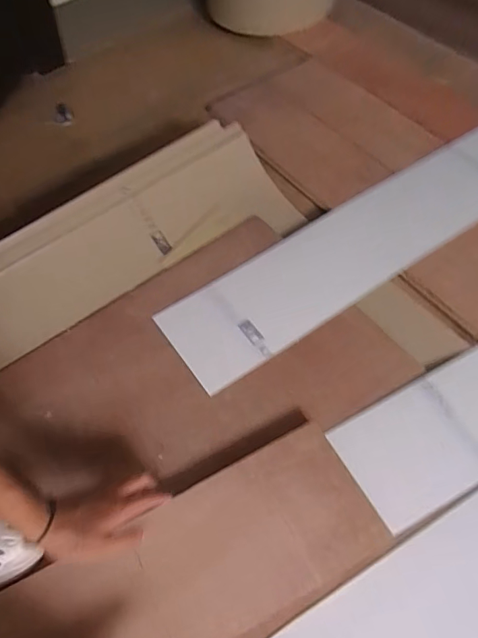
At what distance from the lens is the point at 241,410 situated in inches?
23.22

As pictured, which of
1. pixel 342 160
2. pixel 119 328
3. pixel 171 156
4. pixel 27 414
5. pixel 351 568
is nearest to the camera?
pixel 351 568

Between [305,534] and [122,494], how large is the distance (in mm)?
203

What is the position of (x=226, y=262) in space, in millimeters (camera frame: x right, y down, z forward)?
(-25, -86, 693)

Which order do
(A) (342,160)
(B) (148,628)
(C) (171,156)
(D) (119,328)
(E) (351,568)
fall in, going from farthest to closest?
(A) (342,160) > (C) (171,156) > (D) (119,328) > (E) (351,568) > (B) (148,628)

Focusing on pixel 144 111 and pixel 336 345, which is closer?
pixel 336 345

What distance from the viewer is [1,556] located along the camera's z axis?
1.432 feet

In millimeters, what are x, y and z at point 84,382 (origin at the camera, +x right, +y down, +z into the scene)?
(-211, 86, 583)

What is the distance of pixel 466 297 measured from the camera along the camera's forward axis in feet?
2.25

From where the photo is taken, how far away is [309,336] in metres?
0.65

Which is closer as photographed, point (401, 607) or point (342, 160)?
point (401, 607)

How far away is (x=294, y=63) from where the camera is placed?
922mm

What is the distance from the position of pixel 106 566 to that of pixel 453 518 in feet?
1.30

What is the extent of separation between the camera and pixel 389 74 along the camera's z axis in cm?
100.7

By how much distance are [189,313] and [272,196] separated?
0.804 feet

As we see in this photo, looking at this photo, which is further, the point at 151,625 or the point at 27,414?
the point at 27,414

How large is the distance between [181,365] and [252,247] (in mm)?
227

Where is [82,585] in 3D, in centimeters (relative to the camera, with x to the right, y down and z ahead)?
(-16.9, 28.4, 45.7)

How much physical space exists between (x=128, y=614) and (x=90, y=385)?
267 mm

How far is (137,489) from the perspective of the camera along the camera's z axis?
1.580 feet

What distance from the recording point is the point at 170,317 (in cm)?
64.2

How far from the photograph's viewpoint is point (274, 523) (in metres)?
0.51

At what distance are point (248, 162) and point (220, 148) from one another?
0.163 feet
